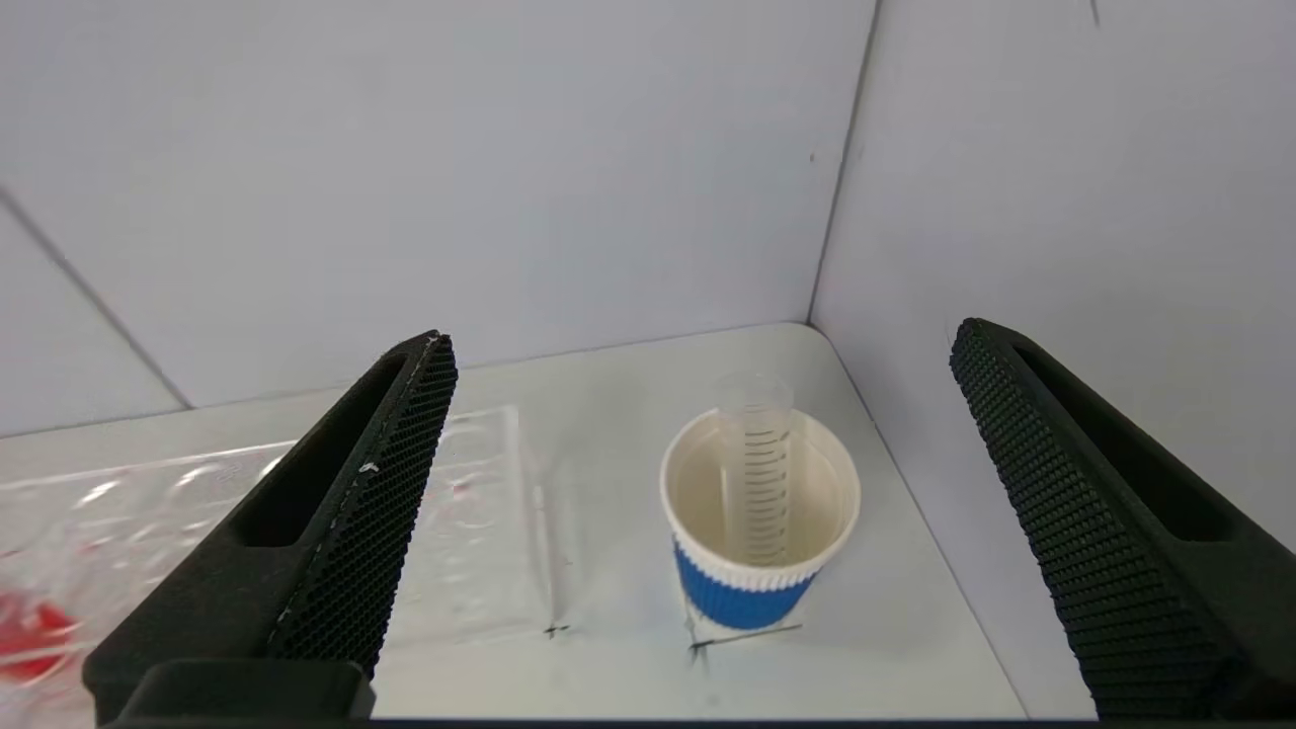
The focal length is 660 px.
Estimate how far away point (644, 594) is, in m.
0.323
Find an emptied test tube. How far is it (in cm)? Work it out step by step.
Pixel: (749, 487)
Edges: (722, 468), (789, 468)
Apparent size = 789 - 722 = 67 px
True size ≈ 2.7 cm
Distance = focal length * true size / apparent size = 660 * 2.7 / 67 = 26.6 cm
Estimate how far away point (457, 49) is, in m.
0.285
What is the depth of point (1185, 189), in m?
0.179
